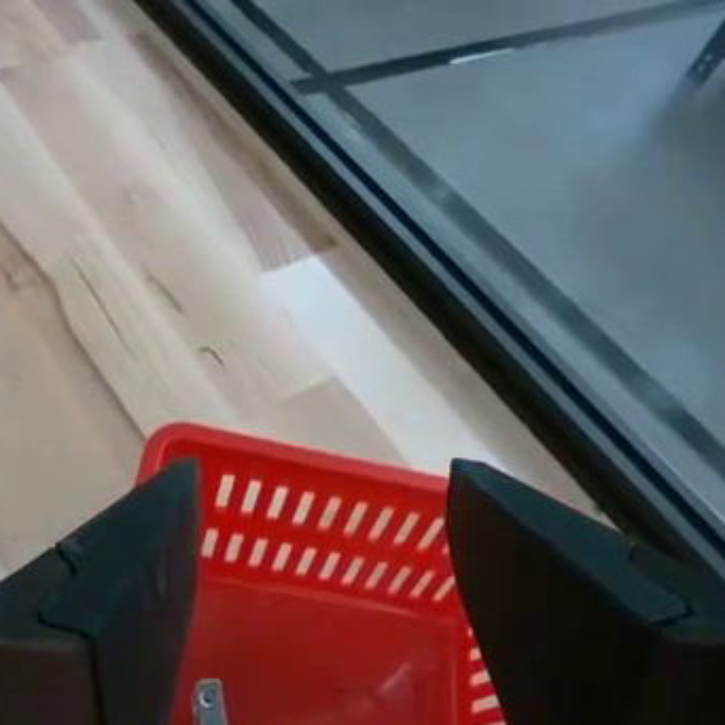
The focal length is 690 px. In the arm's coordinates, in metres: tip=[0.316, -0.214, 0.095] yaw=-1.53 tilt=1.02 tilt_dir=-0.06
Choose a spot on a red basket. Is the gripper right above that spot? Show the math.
Red basket: pixel (333, 645)
Spot straight below the gripper: (250, 669)
Offset right in the picture ≈ 0.023 m
Offset up in the picture ≈ 0.008 m
Picture right, in the arm's axes = (cos(yaw), sin(yaw)) = (cos(-1.53), sin(-1.53)) = (0.041, -0.999)
Picture up, in the arm's axes = (-sin(yaw), cos(yaw)) = (0.999, 0.041)
Move = offset right * picture right + offset up * picture up = 0.023 * (0.041, -0.999) + 0.008 * (0.999, 0.041) = (0.009, -0.023) m
New position = tip + move = (0.316, -0.214) + (0.009, -0.023) = (0.325, -0.237) m
Length of the move = sqrt(0.009^2 + (-0.023)^2) = 0.025 m
Lined up (within 0.02 m)? 0.025 >= 0.02, so no
